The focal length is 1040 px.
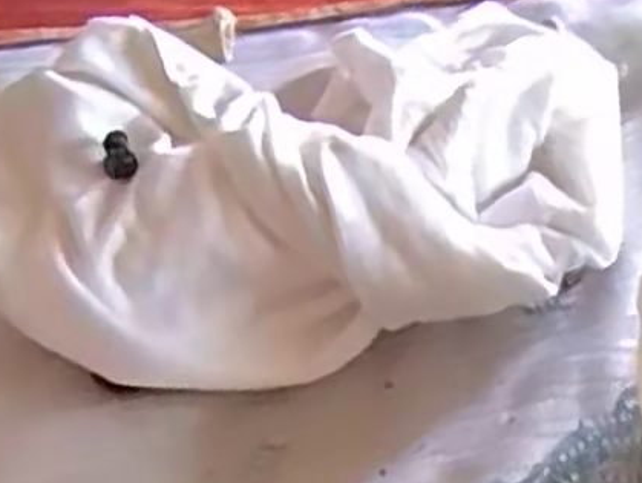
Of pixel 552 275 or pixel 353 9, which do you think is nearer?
pixel 552 275

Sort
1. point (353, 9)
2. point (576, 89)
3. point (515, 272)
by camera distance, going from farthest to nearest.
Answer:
point (353, 9), point (576, 89), point (515, 272)

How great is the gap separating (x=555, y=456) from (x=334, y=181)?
0.105 m

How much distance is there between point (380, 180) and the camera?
0.301 metres

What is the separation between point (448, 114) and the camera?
1.040 ft

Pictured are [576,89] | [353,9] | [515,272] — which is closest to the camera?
[515,272]

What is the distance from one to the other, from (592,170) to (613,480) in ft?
0.311

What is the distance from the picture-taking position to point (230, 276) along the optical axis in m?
0.317

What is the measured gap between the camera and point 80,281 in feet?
1.036

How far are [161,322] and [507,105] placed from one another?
0.125 meters

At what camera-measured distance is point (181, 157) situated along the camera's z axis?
0.327 meters

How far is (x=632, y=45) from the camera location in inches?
15.91

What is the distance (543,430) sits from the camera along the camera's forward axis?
316 millimetres

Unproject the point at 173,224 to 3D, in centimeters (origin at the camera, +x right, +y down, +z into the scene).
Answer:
(-4.3, -0.5, 31.7)

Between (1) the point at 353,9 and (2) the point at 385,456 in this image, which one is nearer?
(2) the point at 385,456

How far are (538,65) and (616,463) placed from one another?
125 millimetres

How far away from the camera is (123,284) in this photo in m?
0.318

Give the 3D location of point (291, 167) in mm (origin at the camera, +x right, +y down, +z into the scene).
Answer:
(-8, -21, 302)

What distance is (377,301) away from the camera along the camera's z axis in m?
0.308

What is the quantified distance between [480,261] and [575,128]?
67mm

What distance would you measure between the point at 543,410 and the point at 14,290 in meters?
0.165

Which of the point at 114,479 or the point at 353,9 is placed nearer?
the point at 114,479

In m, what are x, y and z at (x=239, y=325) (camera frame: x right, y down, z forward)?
(-0.024, 0.025, 0.318)
